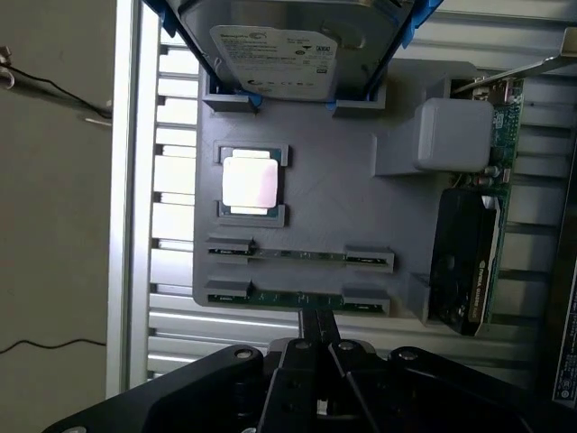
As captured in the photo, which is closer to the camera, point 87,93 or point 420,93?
point 420,93

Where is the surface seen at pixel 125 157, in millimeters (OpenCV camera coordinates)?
(-135, -53, 295)

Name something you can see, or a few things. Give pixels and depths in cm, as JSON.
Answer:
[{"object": "holder", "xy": [334, 170], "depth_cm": 28.5}, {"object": "chip", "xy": [249, 183], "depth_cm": 27.4}]

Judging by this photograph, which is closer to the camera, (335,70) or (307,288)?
(335,70)

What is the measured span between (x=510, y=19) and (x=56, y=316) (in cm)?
143.5

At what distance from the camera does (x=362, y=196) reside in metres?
0.29

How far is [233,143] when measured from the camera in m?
0.27

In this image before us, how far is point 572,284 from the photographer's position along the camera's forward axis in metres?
0.28

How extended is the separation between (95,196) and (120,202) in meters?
0.98

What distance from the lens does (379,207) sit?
286 mm

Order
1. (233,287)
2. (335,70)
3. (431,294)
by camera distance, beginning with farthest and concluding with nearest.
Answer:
(233,287) → (431,294) → (335,70)

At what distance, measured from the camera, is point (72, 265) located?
118.4 centimetres

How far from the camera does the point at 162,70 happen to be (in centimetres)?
29.0

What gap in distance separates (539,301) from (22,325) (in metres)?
1.50

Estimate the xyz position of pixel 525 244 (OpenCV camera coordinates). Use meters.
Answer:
(0.198, 0.020, 0.293)

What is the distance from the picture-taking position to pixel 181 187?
0.30 metres

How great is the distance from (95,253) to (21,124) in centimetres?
48.1

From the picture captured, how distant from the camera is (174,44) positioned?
0.29 metres
